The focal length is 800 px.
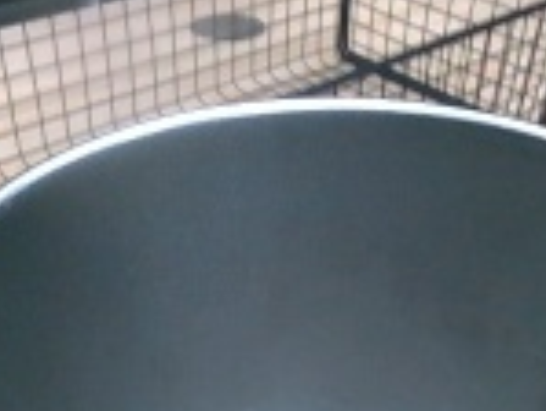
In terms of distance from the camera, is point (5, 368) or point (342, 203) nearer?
point (5, 368)

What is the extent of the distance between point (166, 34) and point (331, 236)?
1.449 feet

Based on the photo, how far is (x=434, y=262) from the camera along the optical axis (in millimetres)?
100

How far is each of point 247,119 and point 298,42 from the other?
43.3 centimetres

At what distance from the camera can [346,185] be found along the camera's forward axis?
98 mm

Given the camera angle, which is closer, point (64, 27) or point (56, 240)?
point (56, 240)

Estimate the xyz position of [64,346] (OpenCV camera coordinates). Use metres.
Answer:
(-0.024, 0.016, 0.088)

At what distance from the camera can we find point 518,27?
0.56 metres

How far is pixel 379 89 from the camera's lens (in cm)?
46.2

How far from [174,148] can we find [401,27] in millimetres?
476

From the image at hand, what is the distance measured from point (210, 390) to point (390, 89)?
374 mm

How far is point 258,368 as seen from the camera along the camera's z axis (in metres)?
0.11

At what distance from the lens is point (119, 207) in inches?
3.55

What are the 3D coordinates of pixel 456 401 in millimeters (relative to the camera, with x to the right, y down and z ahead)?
(24, 26, 105)

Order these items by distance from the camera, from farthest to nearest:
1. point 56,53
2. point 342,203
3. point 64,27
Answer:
point 64,27
point 56,53
point 342,203

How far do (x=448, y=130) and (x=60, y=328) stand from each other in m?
0.05

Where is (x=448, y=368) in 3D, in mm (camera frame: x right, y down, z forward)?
(23, 22, 104)

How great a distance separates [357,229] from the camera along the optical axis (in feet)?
0.33

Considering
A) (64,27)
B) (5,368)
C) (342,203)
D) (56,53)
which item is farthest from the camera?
(64,27)

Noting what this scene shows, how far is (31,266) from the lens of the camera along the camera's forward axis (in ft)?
0.27

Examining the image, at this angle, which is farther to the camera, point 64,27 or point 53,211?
point 64,27

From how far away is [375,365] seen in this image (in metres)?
0.11
